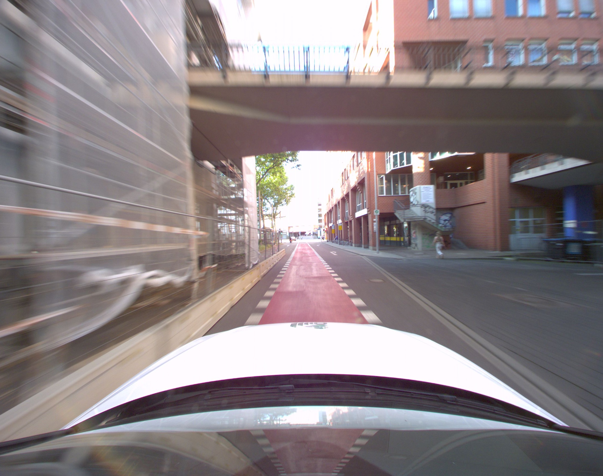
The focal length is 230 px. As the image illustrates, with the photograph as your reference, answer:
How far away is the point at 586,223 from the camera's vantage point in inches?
556

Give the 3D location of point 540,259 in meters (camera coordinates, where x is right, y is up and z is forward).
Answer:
(13.57, -1.33, 13.03)

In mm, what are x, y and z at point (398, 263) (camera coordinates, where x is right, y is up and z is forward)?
(4967, -1431, 12077)

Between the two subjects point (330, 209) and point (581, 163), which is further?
point (330, 209)

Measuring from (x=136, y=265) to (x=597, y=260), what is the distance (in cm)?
1637

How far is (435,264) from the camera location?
11.5m

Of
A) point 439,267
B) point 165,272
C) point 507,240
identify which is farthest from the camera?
point 507,240

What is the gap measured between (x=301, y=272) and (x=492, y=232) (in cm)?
1470

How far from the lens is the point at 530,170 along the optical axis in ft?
46.3

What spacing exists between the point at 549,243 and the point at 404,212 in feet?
28.9

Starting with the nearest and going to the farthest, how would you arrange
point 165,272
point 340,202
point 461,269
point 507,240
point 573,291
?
point 165,272
point 573,291
point 461,269
point 507,240
point 340,202

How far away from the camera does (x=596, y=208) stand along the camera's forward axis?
16.0 meters

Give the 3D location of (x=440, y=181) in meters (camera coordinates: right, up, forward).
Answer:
(13.15, 5.30, 22.10)

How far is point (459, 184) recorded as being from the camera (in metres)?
22.4

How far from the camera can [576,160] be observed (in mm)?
11738

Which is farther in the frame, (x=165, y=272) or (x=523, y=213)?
(x=523, y=213)

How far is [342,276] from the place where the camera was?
8.93m

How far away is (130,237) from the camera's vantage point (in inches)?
138

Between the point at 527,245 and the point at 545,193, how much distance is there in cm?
377

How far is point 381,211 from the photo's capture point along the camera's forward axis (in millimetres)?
22040

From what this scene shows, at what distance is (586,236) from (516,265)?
901 centimetres

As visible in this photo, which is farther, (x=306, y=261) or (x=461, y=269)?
(x=306, y=261)

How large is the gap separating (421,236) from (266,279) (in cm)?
1464
